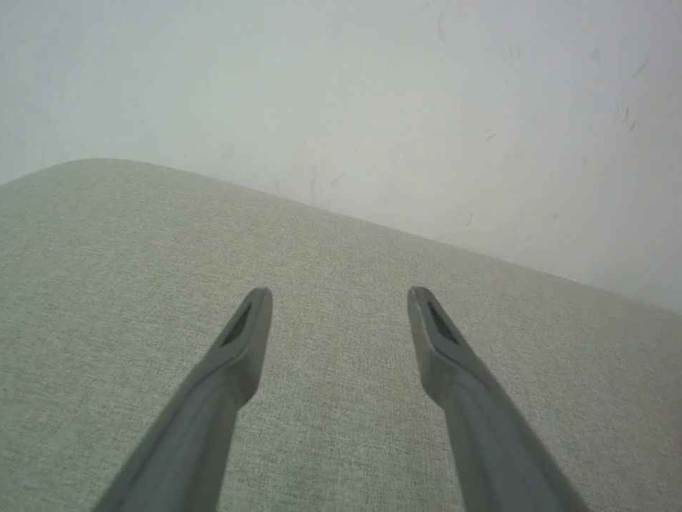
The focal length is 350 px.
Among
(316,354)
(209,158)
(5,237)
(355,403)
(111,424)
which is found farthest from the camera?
(209,158)

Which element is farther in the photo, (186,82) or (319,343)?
(186,82)

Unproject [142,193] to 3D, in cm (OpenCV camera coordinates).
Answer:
(-19.9, -6.2, 35.6)

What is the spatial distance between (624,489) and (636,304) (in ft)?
1.004

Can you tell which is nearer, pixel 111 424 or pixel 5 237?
pixel 111 424

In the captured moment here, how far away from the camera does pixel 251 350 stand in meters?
0.084

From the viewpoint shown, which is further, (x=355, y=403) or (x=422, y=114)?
(x=422, y=114)

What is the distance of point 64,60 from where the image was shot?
0.498 metres

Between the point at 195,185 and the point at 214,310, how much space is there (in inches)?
8.66

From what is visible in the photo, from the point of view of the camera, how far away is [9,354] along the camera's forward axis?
0.603ft

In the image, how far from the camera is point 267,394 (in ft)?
0.638

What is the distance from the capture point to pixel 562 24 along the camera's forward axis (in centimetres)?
40.4

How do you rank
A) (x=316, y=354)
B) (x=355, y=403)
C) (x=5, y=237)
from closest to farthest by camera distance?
(x=355, y=403)
(x=316, y=354)
(x=5, y=237)

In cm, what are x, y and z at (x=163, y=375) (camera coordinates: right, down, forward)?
(-9.5, 6.4, 19.2)

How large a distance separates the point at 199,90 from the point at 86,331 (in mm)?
414

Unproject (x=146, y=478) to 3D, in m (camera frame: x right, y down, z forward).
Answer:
(-0.030, 0.034, 0.054)

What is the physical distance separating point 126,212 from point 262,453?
252 millimetres

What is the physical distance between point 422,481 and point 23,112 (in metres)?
0.746

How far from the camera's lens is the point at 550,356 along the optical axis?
0.890 feet

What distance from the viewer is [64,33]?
47.7cm

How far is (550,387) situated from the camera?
0.244 metres

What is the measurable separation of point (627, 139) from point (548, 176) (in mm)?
112

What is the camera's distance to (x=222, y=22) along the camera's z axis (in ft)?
1.479
